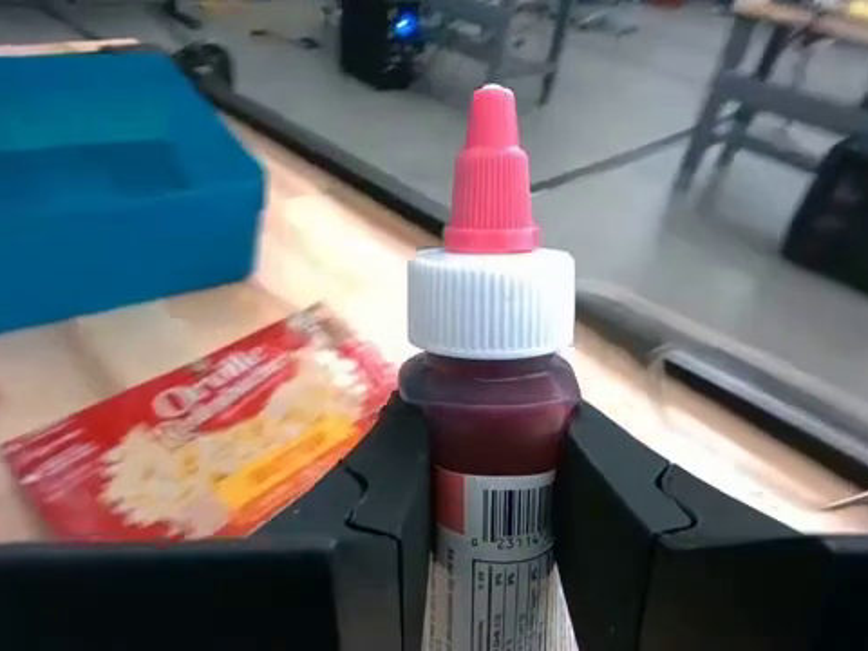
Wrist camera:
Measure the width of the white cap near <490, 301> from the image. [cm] roughly 1.5 cm
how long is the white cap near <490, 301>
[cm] roughly 2.5 cm
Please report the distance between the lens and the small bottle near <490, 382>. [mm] roughly 87 mm
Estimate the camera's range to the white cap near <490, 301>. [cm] roughly 8.4 cm
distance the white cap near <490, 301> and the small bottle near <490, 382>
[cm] roughly 1.2 cm
